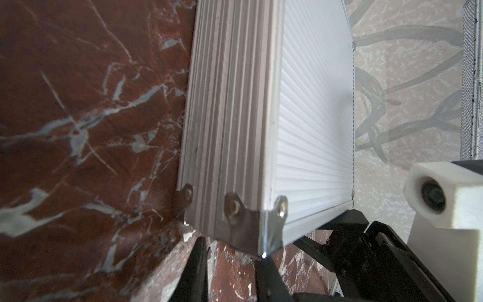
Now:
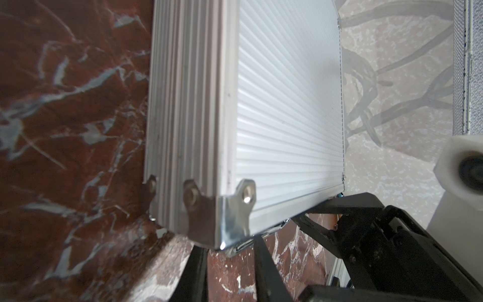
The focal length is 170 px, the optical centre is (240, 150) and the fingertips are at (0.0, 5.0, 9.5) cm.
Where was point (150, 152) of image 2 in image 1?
[185, 162]
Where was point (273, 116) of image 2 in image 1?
[301, 138]
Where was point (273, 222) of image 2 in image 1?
[298, 235]
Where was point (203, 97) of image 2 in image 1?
[247, 122]
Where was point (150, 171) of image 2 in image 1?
[185, 180]
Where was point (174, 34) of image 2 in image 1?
[217, 61]
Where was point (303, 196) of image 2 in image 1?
[321, 211]
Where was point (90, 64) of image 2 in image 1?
[141, 81]
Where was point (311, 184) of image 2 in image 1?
[328, 200]
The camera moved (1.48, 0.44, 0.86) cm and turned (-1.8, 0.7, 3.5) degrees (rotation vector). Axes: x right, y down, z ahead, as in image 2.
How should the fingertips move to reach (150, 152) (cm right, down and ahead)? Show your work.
Match in image 1: (185, 162)
Lens distortion: small
Corrected for the turn = (185, 162) rotated by (1.8, -0.7, -3.5) degrees = (183, 160)
Disparity in x = 183 - 150 = 33 px
Pixels from centre = 183 - 240 = -57 px
Depth = (focal length · move right - pixels from centre · move ahead) / disparity = (170 · 1.48 - (-57) · 0.86) / 33 = (251.6 - (-49.02)) / 33 = 300.62 / 33 = 9.1 cm
Right of the camera = (x - centre x) · depth / focal length = (150 - 240) · 9.1 / 170 = -4.8 cm
Down from the camera = (y - centre y) · depth / focal length = (152 - 150) · 9.1 / 170 = 0.1 cm
From the fingertips = (right, down, depth) - fingertips = (-4.8, 0.1, 9.1) - (0.0, 5.0, 9.5) = (-4.8, -4.9, -0.4) cm
Between the fingers? no
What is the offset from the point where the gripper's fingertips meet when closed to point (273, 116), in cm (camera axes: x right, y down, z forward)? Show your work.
Match in image 1: (301, 138)
Lens distortion: small
Corrected for the turn = (301, 138) rotated by (1.8, -0.7, -3.5) degrees = (298, 129)
Disparity in x = 298 - 273 = 25 px
Pixels from centre = 298 - 240 = 58 px
Depth = (focal length · move right - pixels from centre · move ahead) / disparity = (170 · 1.48 - 58 · 0.86) / 25 = (251.6 - 49.88) / 25 = 201.72 / 25 = 8.1 cm
Right of the camera = (x - centre x) · depth / focal length = (273 - 240) · 8.1 / 170 = 1.6 cm
Down from the camera = (y - centre y) · depth / focal length = (116 - 150) · 8.1 / 170 = -1.6 cm
From the fingertips = (right, down, depth) - fingertips = (1.6, -1.6, 8.1) - (0.0, 5.0, 9.5) = (1.6, -6.6, -1.4) cm
Between the fingers? no
